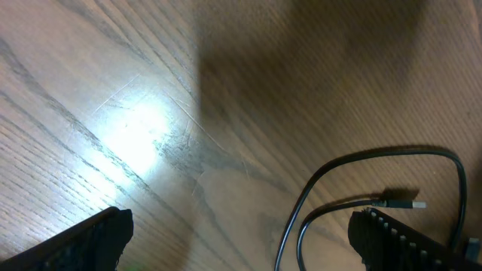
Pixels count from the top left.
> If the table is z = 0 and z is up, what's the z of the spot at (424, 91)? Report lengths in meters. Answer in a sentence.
Its height is 0.000 m.
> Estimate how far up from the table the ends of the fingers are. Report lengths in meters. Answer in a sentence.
The drop is 0.093 m.
